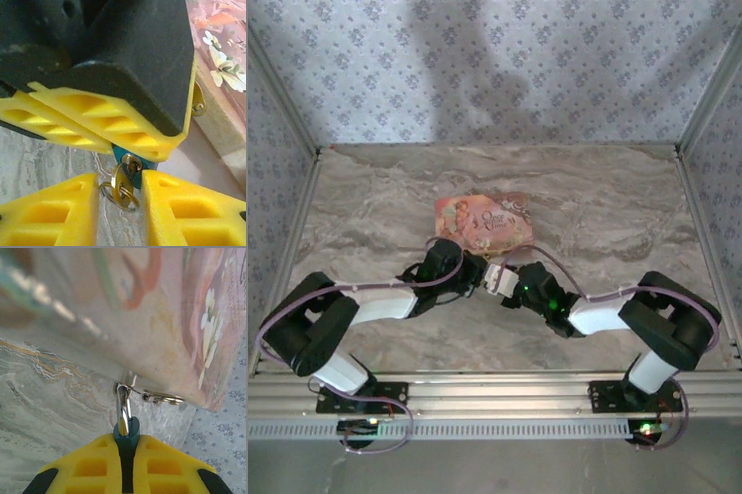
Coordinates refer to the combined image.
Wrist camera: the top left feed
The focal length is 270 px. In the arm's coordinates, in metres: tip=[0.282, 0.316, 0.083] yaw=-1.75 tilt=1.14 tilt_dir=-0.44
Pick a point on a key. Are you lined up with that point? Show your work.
Key: at (120, 182)
Spot straight below the gripper: (121, 184)
Gap right in the picture ≈ 0.000 m
Gap up in the picture ≈ 0.000 m
Picture right, in the arm's axes = (cos(yaw), sin(yaw)) = (cos(-1.75), sin(-1.75)) = (-0.178, -0.984)
Picture up, in the arm's axes = (-sin(yaw), cos(yaw)) = (0.984, -0.178)
Move = gap right × picture right + gap up × picture up = 0.000 × (-0.178, -0.984) + 0.000 × (0.984, -0.178) = (0.000, 0.000) m
Target = tip + move = (0.282, 0.316) + (0.000, 0.000) = (0.282, 0.316) m
Distance to move = √(0.000² + 0.000²) = 0.000 m
Lined up (within 0.02 m)? 0.000 < 0.02, so yes
